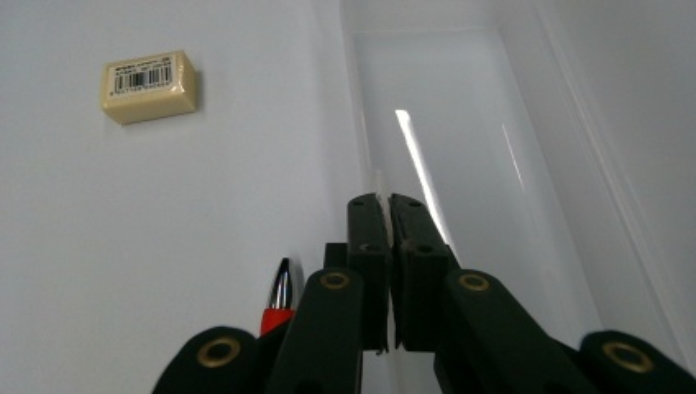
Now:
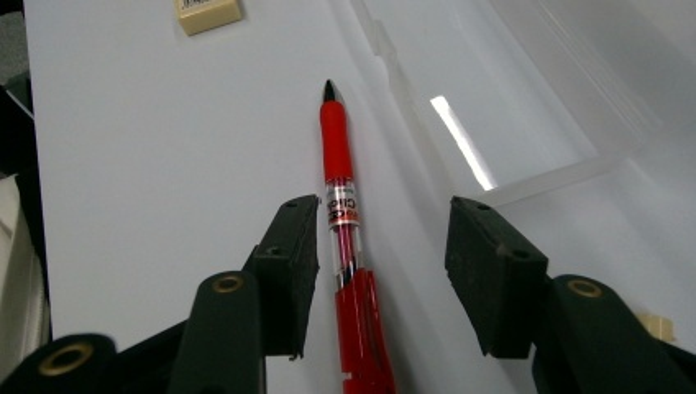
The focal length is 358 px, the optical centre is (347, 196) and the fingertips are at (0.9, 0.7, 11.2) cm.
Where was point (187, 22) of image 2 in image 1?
[115, 112]
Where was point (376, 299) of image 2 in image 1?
out of view
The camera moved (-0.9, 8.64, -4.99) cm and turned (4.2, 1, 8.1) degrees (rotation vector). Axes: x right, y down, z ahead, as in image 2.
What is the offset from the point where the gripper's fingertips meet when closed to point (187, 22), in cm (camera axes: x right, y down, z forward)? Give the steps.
Same point in image 1: (115, 112)
Lens distortion: small
Without the rotation = (115, 112) rotated by (-4.2, -1, -8.1) degrees = (101, 172)
Shift in y = 172 - 22 = 150 px
Pixels from centre = 172 - 196 = -24 px
Depth = (focal length × move down - pixels from centre × move ahead) / shift = (358 × 8.64 - (-24) × (-4.99)) / 150 = (3093.12 - 119.76) / 150 = 2973.36 / 150 = 19.8 cm
Right of the camera ≈ -8.9 cm
Down from the camera ≈ -9.8 cm
Offset = (right, down, depth) - fingertips = (-8.9, -9.8, 19.8) - (0.9, 0.7, 11.2) = (-9.8, -10.5, 8.6) cm
Is that point where the fingertips would close? no
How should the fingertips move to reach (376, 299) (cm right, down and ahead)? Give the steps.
Same point in image 1: out of view, so can't triangulate
Estimated depth ≈ 12.6 cm
Right of the camera = (x - centre x) × depth / focal length = (376 - 347) × 12.6 / 358 = 1.0 cm
Down from the camera = (y - centre y) × depth / focal length = (299 - 196) × 12.6 / 358 = 3.6 cm
Offset = (right, down, depth) - fingertips = (1.0, 3.6, 12.6) - (0.9, 0.7, 11.2) = (0.1, 2.9, 1.4) cm
Is that point where the fingertips would close? no
